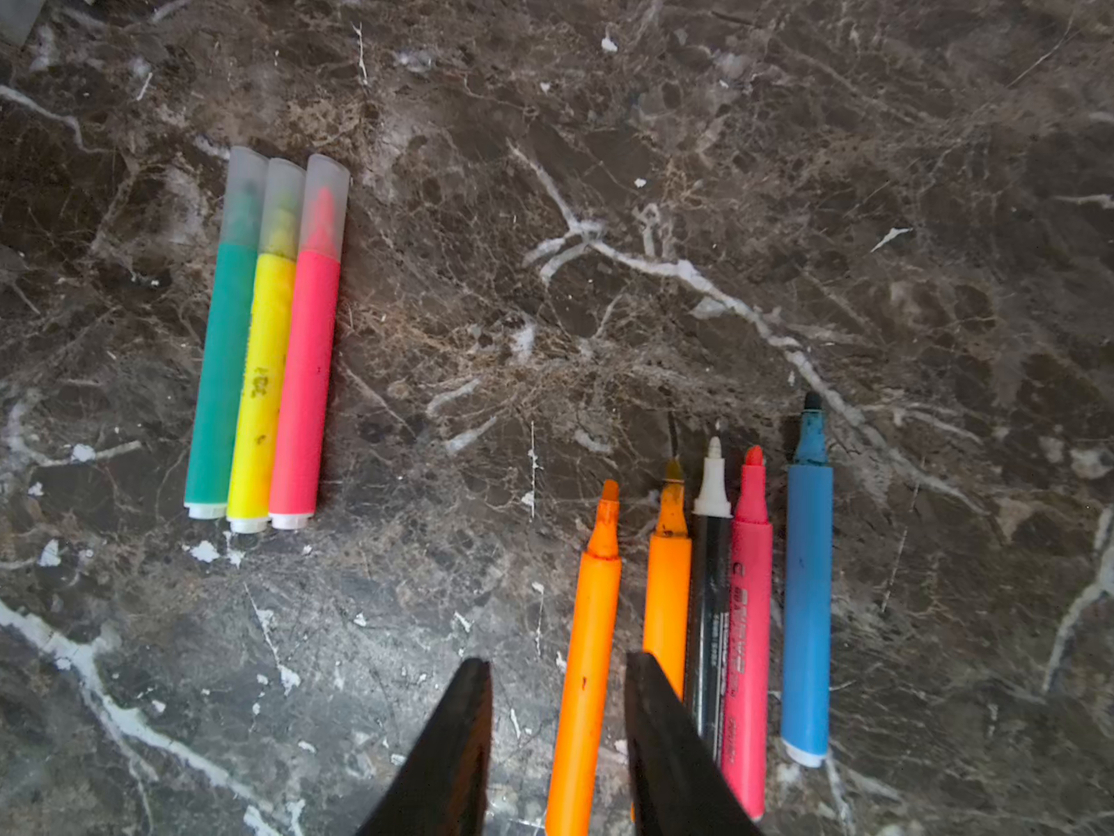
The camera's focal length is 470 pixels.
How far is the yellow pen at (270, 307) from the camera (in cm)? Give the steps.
True size: about 13.3 cm
Edge pixels: (245, 532), (287, 161)
Size in the image = sqrt((287 - 245)^2 + (532 - 161)^2) = 373 px
Distance from the camera = focal length * true size / size in the image = 470 * 13.3 / 373 = 16.8 cm
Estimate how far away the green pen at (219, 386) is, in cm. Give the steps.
True size: about 13.3 cm
Edge pixels: (202, 518), (251, 151)
Size in the image = sqrt((251 - 202)^2 + (518 - 151)^2) = 370 px
Distance from the camera = focal length * true size / size in the image = 470 * 13.3 / 370 = 16.9 cm
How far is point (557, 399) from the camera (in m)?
0.186
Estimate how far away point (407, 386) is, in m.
0.188
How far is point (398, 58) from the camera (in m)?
0.197
